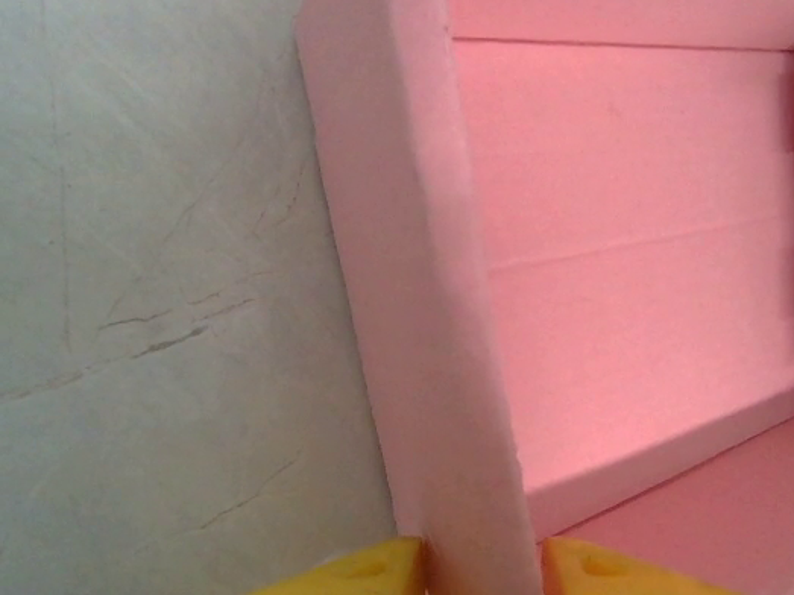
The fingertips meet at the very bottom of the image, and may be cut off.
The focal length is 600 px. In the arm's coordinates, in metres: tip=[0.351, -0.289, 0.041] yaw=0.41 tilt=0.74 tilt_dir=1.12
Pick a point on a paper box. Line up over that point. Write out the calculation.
Paper box: at (595, 229)
Where the gripper would land: (418, 537)
Error right in the image: about 0.042 m
Error up in the image: about 0.060 m
Image right, in the arm's axes = (cos(yaw), sin(yaw)) = (cos(0.41), sin(0.41)) = (0.917, 0.399)
Image up, in the arm's axes = (-sin(yaw), cos(yaw)) = (-0.399, 0.917)
Move = error right * image right + error up * image up = 0.042 * (0.917, 0.399) + 0.060 * (-0.399, 0.917) = (0.015, 0.072) m
Target = tip + move = (0.351, -0.289) + (0.015, 0.072) = (0.366, -0.217) m
Length of the move = sqrt(0.015^2 + 0.072^2) = 0.074 m
Already lined up (within 0.02 m)? 0.074 >= 0.02, so no
